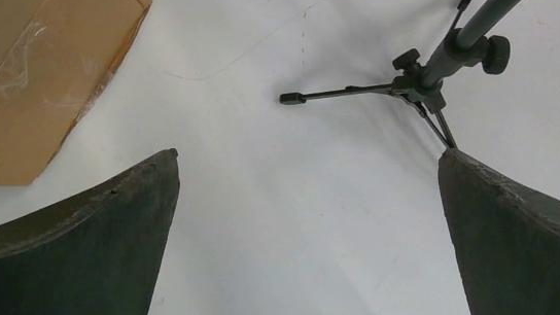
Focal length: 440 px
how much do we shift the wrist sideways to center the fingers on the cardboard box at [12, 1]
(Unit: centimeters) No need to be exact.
left 17 cm
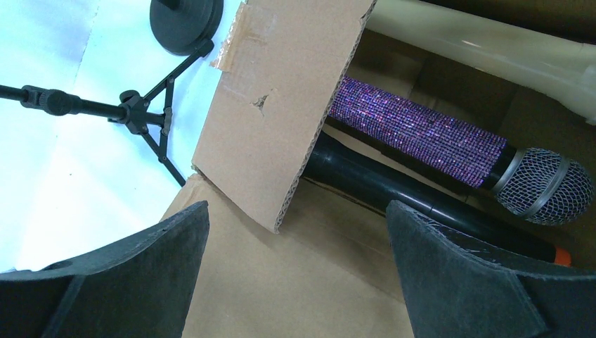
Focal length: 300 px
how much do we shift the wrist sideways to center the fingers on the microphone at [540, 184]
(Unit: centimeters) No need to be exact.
right 16 cm
